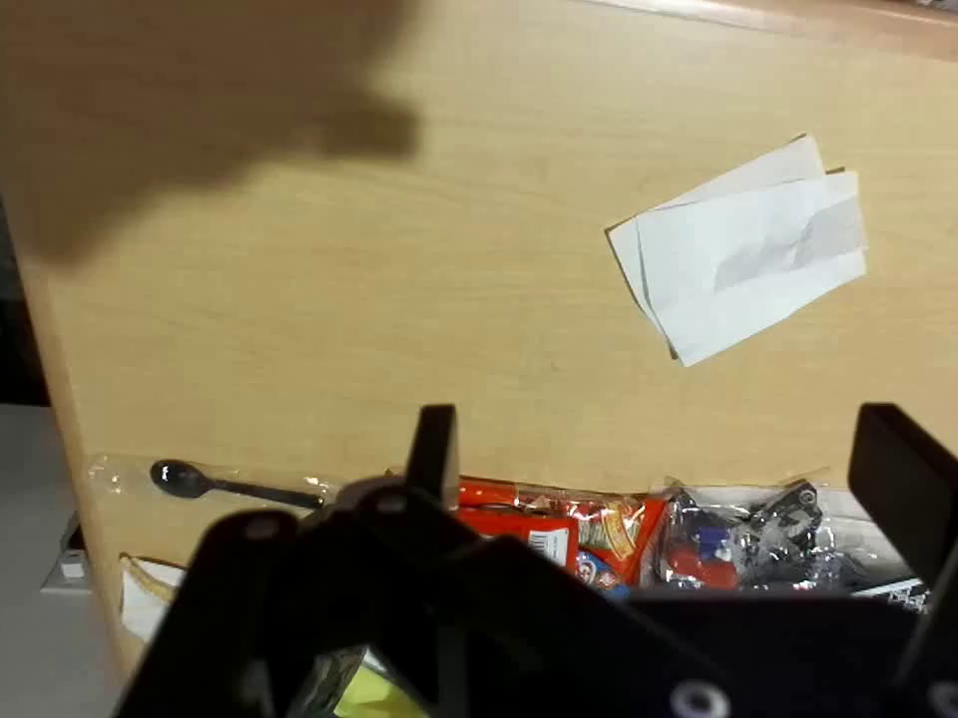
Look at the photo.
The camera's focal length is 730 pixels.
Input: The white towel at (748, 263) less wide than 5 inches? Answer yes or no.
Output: No.
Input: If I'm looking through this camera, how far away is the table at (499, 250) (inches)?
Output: 20.1
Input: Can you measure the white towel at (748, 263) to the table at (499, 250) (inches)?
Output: 7.1
